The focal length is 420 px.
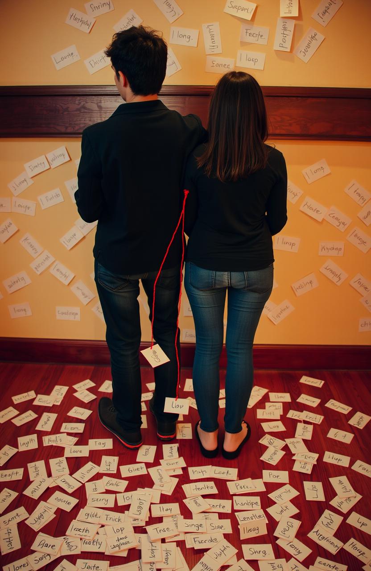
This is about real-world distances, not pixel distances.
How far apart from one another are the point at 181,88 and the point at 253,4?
43 cm

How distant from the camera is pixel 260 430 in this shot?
1.82m

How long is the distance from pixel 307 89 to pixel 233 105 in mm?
771

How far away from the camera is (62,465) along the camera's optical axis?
1.62 m

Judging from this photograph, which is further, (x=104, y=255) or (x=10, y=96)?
(x=10, y=96)

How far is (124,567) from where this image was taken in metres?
1.28

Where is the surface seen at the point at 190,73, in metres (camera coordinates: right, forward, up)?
(0.02, 1.81, 0.90)

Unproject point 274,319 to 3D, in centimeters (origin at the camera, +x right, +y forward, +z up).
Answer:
(46, 217, -17)

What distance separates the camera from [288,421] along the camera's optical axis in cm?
188

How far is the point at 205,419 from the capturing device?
1627 mm

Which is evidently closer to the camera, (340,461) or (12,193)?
(340,461)

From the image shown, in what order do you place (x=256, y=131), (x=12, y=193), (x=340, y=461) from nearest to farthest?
(x=256, y=131), (x=340, y=461), (x=12, y=193)

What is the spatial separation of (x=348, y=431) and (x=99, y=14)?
6.74 ft

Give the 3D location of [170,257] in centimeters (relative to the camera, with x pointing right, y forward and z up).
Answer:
(-5, 143, 9)

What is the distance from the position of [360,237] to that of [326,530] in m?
1.27

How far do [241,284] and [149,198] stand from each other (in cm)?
40

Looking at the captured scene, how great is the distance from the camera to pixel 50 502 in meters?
1.47

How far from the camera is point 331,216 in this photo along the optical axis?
199 cm

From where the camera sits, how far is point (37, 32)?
1800mm

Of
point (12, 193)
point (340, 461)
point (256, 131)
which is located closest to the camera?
point (256, 131)

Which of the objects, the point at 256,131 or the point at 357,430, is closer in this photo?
the point at 256,131

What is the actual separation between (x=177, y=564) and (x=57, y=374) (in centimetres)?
118

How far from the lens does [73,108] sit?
1.84 meters
